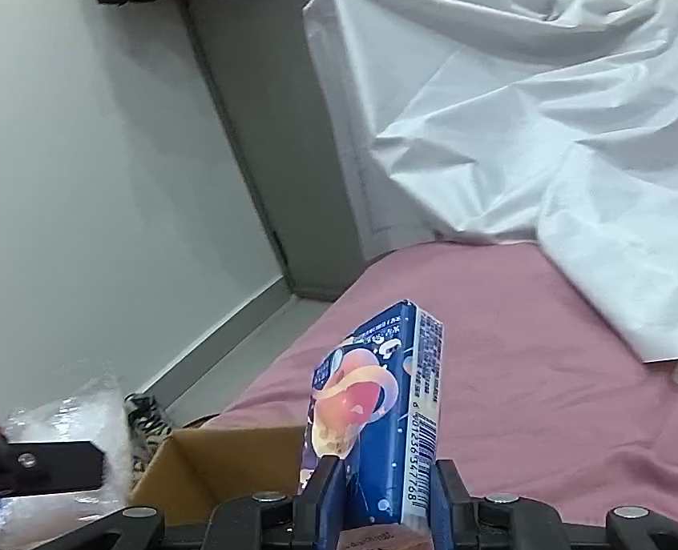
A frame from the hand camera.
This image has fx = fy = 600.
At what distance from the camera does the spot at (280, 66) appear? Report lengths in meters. Depth: 1.422 meters.
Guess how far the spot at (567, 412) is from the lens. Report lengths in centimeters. That's 39.4 centimeters.
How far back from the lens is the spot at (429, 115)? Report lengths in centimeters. The spot at (429, 115) sits about 71.7 centimeters away.
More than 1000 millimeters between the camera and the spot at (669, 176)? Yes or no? No.
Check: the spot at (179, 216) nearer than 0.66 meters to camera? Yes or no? No.
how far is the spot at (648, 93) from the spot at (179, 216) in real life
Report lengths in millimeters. It's about 1241 millimeters.
